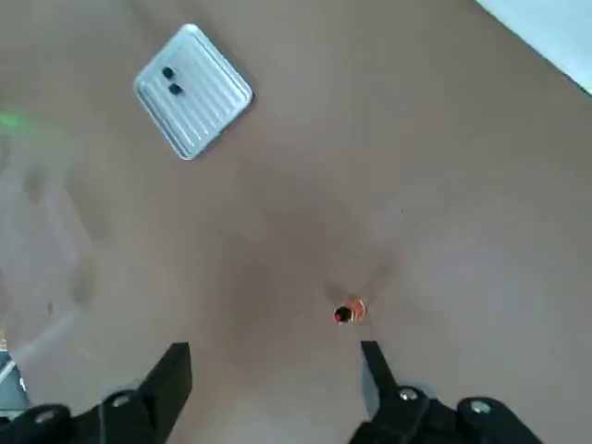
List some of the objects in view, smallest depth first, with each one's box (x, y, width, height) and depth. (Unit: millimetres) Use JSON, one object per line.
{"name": "small orange cylinder", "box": [334, 298, 32, 27], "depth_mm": 525}
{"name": "silver metal tray", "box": [134, 24, 119, 136], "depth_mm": 754}

